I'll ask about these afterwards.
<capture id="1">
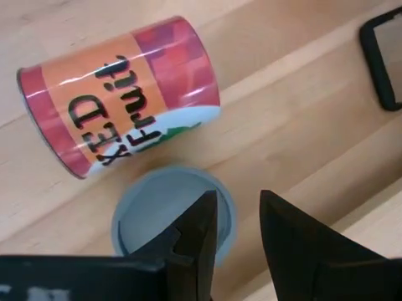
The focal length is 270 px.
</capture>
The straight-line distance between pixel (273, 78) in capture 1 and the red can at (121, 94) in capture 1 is 12.6cm.
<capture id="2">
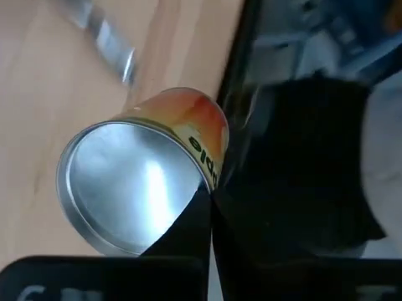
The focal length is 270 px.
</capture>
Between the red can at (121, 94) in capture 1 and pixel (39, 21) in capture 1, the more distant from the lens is pixel (39, 21) in capture 1.
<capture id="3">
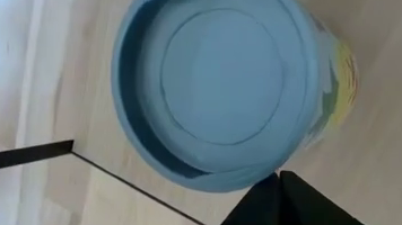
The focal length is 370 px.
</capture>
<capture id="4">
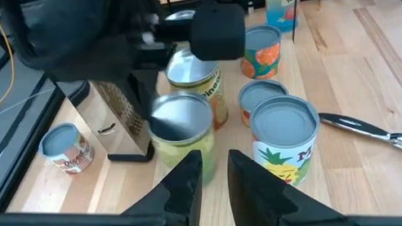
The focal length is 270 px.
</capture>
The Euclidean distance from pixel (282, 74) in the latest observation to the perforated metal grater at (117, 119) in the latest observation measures 26.0cm.
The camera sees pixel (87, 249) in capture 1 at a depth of 18.8cm.
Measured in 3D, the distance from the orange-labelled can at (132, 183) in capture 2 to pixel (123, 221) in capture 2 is 1.9cm.
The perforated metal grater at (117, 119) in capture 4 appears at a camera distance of 34.8cm.
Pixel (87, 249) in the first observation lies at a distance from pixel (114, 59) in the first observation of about 13.2cm.
